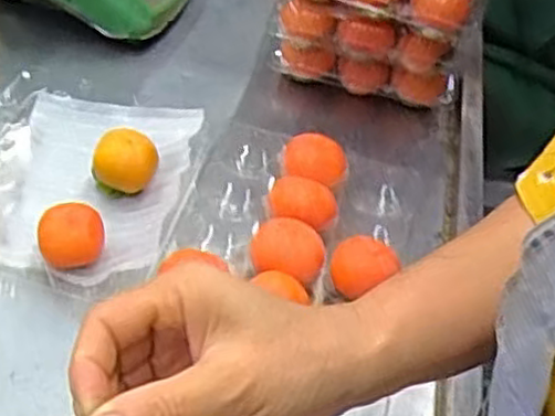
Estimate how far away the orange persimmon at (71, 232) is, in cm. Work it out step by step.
Opposite edges: (69, 201), (69, 271)
Real size ~ 5.0 cm
Size in pixels = 271 - 201 = 70 px
Focal length ~ 780 px
Distance = focal length * real size / size in pixels = 780 * 5.0 / 70 = 55.7 cm
